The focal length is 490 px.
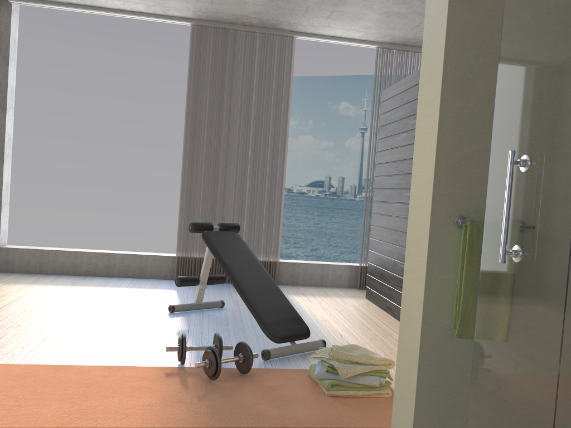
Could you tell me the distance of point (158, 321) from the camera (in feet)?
12.1

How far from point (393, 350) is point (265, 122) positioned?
292 centimetres

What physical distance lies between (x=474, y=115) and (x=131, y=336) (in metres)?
2.53

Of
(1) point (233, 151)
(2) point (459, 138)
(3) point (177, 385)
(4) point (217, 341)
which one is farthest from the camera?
(1) point (233, 151)

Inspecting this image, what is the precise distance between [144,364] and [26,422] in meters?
0.80

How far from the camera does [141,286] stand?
4921 mm

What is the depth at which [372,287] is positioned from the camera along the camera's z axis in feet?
16.2

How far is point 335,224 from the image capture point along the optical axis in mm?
35371

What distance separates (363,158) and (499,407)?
111ft

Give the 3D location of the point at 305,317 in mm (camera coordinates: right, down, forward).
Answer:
(165, 865, 4114)

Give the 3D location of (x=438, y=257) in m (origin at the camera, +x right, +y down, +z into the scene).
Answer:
(0.56, 0.16, 1.80)

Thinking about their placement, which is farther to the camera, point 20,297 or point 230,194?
point 230,194

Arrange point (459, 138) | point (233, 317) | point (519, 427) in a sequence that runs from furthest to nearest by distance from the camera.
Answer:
1. point (233, 317)
2. point (459, 138)
3. point (519, 427)

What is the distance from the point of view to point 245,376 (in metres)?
2.70

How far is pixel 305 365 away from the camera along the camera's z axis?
2946mm

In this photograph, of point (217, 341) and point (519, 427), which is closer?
point (519, 427)

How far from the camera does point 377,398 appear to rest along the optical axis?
2.53 metres

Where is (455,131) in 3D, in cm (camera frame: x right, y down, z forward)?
(61, -30, 179)

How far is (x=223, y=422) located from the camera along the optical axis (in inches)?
84.6

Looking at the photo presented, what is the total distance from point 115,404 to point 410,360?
52.5 inches

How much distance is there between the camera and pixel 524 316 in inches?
50.1

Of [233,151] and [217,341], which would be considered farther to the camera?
[233,151]

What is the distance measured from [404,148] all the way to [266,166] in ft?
5.37
